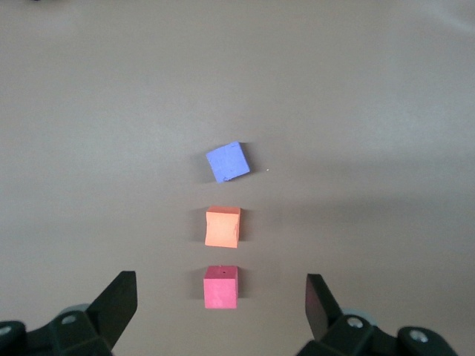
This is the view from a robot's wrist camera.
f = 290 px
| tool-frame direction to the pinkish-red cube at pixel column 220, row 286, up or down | down |
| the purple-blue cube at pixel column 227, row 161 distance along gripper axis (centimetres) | 35 |
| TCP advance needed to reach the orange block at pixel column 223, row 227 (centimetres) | 35 |
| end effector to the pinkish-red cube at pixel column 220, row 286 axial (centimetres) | 36 |
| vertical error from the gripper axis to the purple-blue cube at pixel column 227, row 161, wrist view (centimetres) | up by 7 |
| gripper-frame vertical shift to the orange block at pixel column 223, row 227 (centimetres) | down by 5 |
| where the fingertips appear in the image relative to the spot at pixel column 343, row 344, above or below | above |
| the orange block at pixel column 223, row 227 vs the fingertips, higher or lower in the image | higher |
